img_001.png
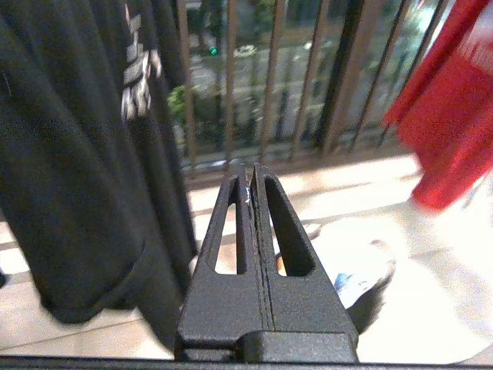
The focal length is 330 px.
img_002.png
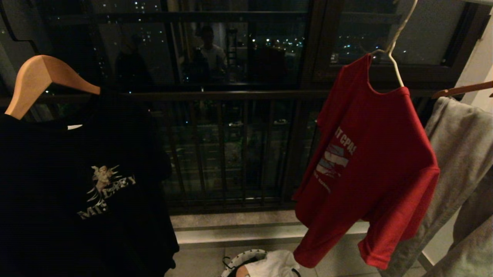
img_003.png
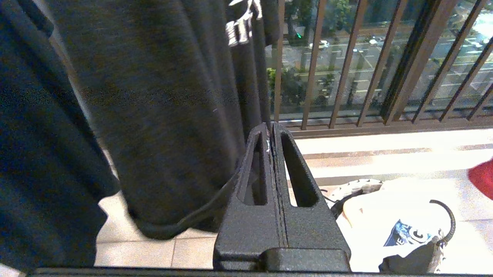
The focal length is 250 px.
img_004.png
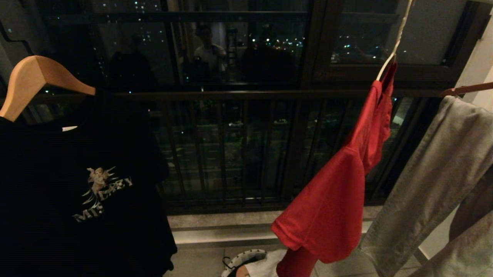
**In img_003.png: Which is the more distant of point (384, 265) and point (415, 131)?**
point (415, 131)

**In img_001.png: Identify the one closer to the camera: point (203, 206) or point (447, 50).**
point (447, 50)

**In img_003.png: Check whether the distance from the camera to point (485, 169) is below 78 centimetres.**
no

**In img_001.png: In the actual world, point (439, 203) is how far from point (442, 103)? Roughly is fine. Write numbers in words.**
twenty centimetres

